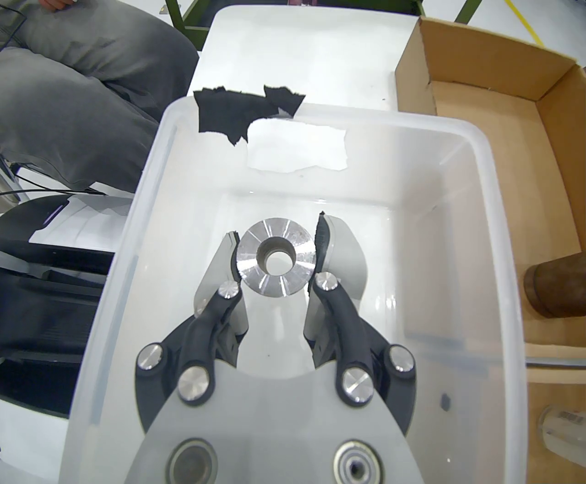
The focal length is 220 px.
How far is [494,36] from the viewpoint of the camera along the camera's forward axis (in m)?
0.213

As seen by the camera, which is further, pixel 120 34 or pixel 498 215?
pixel 120 34

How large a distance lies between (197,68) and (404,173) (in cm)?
30.1

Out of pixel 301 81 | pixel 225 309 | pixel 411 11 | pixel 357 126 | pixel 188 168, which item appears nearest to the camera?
pixel 225 309

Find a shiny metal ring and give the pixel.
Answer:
(276,264)

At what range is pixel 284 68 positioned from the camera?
0.933 ft

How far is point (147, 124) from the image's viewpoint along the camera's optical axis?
0.373m

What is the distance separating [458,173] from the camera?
0.136 metres

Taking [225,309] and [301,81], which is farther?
[301,81]

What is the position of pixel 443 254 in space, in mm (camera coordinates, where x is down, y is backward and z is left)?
(14, -143, -105)

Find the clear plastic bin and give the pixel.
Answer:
(485,150)

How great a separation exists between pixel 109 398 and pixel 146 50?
0.575 meters

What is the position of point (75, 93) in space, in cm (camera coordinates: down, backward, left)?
(-21.8, -31.3, 33.1)

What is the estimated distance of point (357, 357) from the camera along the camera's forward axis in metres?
0.064

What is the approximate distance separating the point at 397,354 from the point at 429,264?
111 millimetres

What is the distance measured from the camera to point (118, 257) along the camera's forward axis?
10.4 centimetres

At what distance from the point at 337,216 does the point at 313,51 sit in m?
0.249

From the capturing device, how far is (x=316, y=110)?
13.2 cm

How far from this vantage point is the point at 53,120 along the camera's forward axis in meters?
0.303
